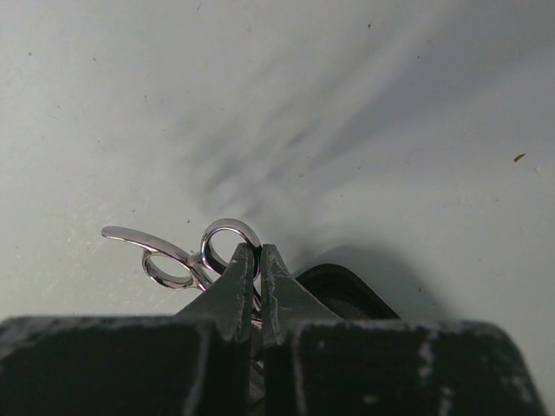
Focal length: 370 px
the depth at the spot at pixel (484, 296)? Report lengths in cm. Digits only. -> 19.4
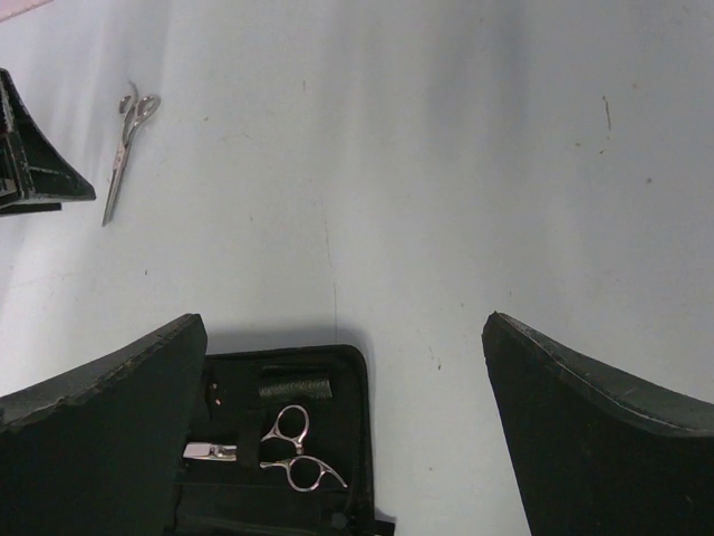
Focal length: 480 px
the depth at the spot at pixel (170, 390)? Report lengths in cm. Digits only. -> 11.8
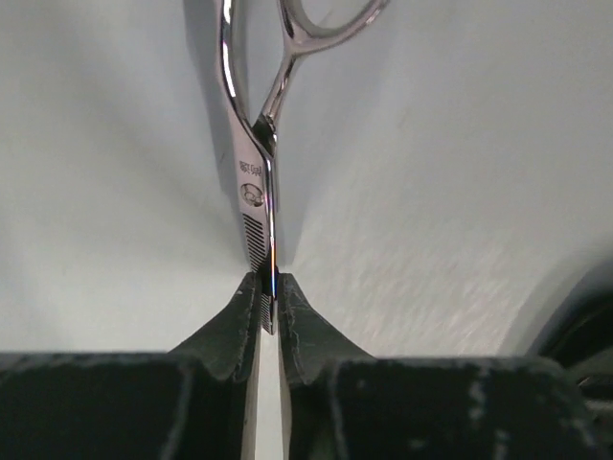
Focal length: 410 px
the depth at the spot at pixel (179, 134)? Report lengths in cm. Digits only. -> 11.9
